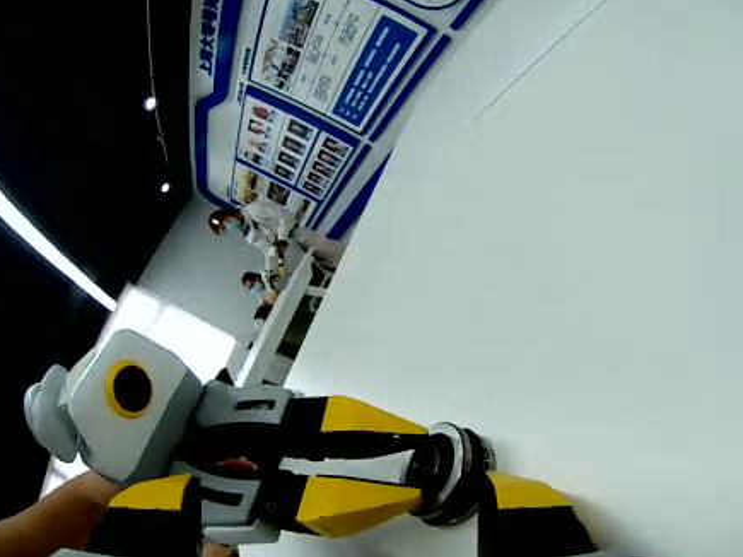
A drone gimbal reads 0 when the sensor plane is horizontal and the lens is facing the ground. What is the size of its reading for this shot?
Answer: 77°.
